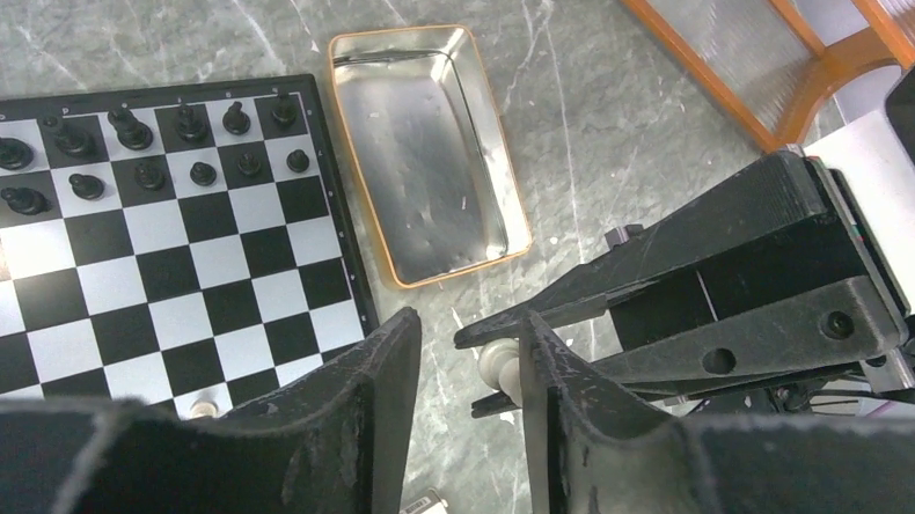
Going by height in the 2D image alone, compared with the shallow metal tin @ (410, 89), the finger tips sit lower.
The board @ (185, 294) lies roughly 26.7cm from the fingertips.
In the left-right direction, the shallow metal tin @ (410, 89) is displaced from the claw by 6.4cm left.
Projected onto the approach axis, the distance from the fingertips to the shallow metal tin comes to 29.4cm.
